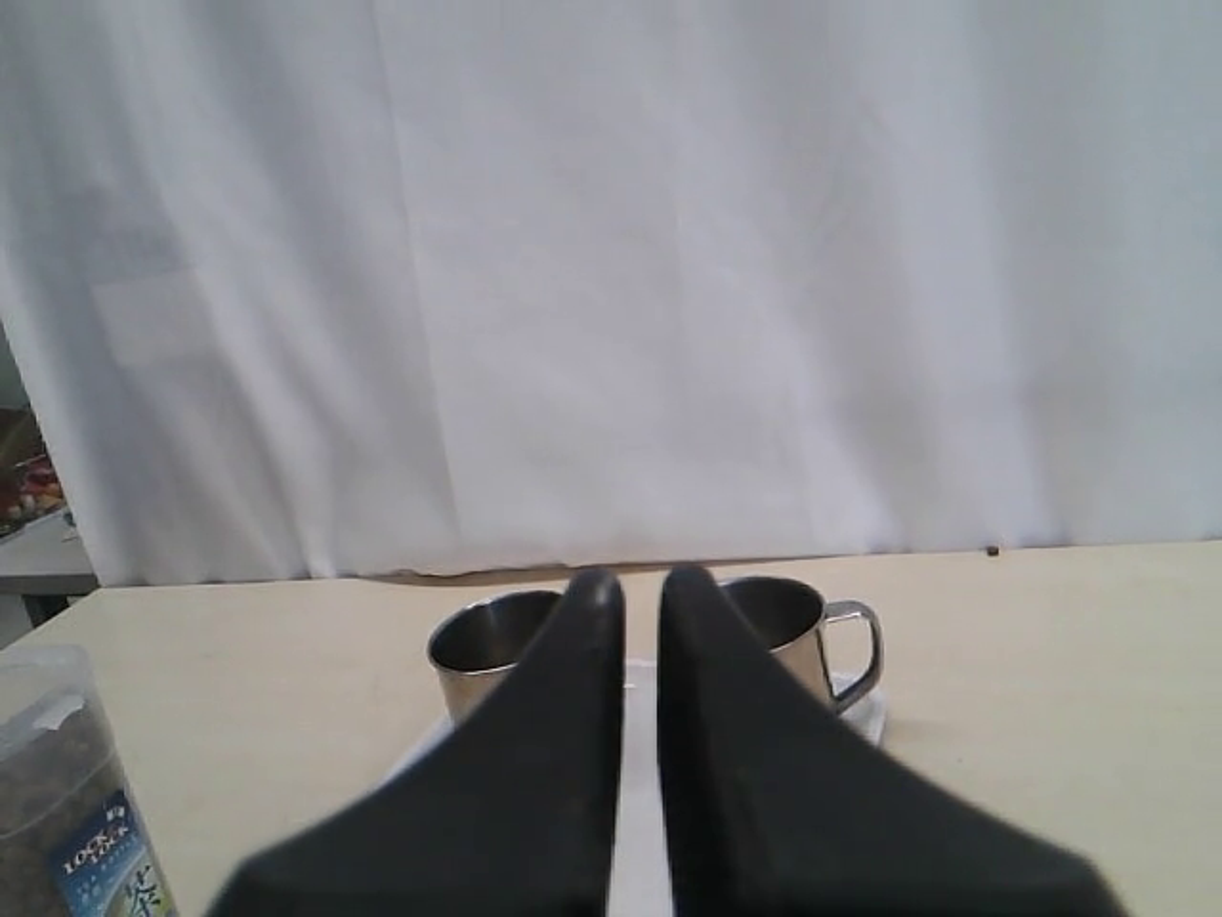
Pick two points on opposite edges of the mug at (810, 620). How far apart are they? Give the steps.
Real size ≈ 7.7 cm
Endpoints: (767, 577), (875, 685)
Apparent size = √((875 − 767)² + (685 − 577)²) = 153 px
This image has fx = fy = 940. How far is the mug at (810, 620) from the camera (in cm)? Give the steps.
Distance = focal length × real size ÷ apparent size = 940 × 7.7 ÷ 153 = 47.3 cm
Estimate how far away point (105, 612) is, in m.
0.881
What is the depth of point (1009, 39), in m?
0.558
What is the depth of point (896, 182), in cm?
60.1
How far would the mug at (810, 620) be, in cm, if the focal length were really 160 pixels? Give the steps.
Distance = focal length × real size ÷ apparent size = 160 × 7.7 ÷ 153 = 8.1 cm
